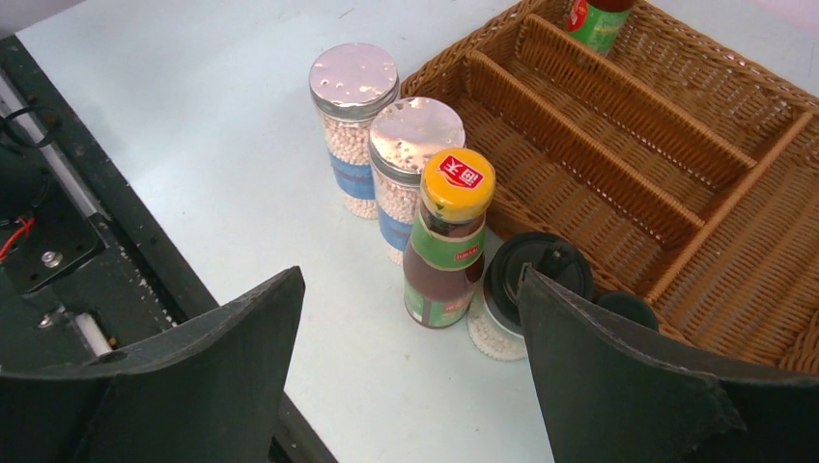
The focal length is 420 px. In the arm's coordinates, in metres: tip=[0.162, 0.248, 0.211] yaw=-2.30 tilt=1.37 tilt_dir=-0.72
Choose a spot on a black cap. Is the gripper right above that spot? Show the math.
Black cap: pixel (558, 255)
Going straight down, the gripper lands at: (415, 369)
Gap right in the picture ≈ 0.076 m
Gap up in the picture ≈ 0.035 m
Picture right, in the arm's axes = (cos(yaw), sin(yaw)) = (cos(-2.30), sin(-2.30)) = (-0.666, -0.746)
Picture up, in the arm's axes = (-sin(yaw), cos(yaw)) = (0.746, -0.666)
Move = gap right * picture right + gap up * picture up = 0.076 * (-0.666, -0.746) + 0.035 * (0.746, -0.666) = (-0.025, -0.080) m
Target = tip + move = (0.162, 0.248) + (-0.025, -0.080) = (0.137, 0.168) m
Distance to move = sqrt((-0.025)^2 + (-0.080)^2) = 0.084 m
Lined up (within 0.02 m)? 0.084 >= 0.02, so no
